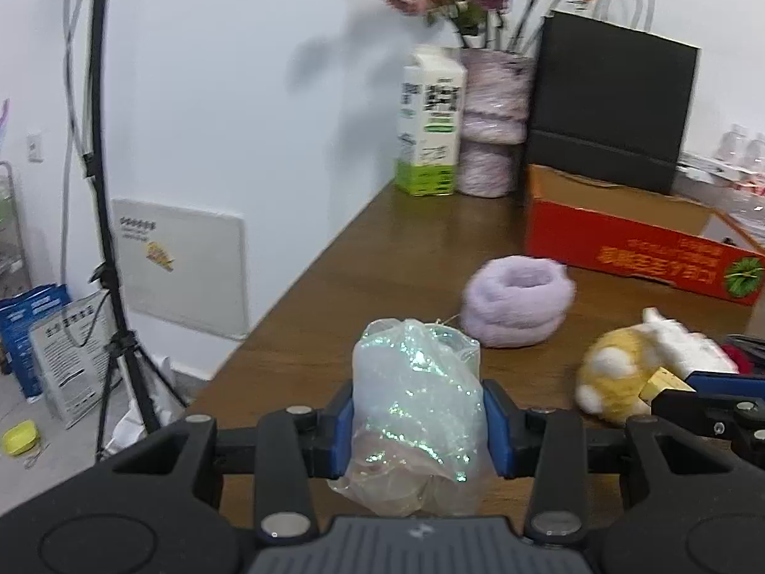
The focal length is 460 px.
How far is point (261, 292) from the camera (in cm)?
104.1
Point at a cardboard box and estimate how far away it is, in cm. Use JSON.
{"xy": [605, 227], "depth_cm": 49.3}
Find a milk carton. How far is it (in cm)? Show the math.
Pixel: (429, 121)
Opposite edges: (399, 117), (460, 124)
Size in the image = √((460 - 399)² + (124 - 117)²) = 61 px
Actual size ≈ 9.5 cm
Depth = focal length · actual size / size in the image = 460 · 9.5 / 61 = 71.6 cm
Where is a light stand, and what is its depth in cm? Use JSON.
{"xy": [126, 350], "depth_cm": 69.3}
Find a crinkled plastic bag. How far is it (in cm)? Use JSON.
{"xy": [419, 426], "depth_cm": 12.1}
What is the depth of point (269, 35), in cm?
79.6
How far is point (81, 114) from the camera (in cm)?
92.6
